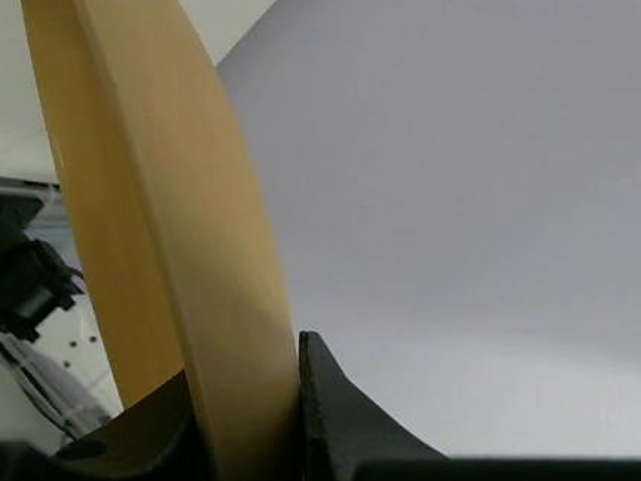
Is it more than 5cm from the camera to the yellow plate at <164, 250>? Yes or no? yes
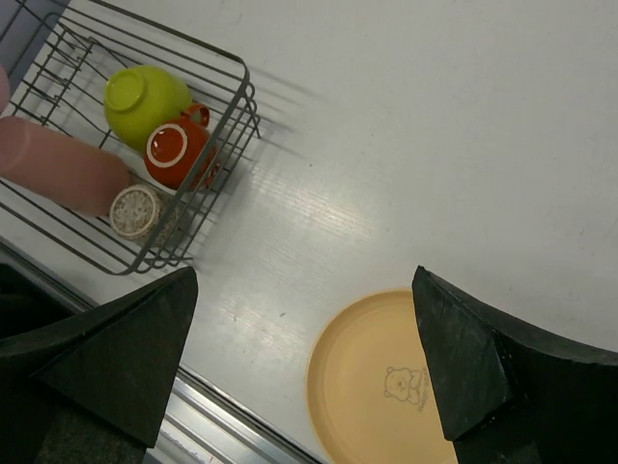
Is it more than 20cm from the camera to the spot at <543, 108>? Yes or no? yes
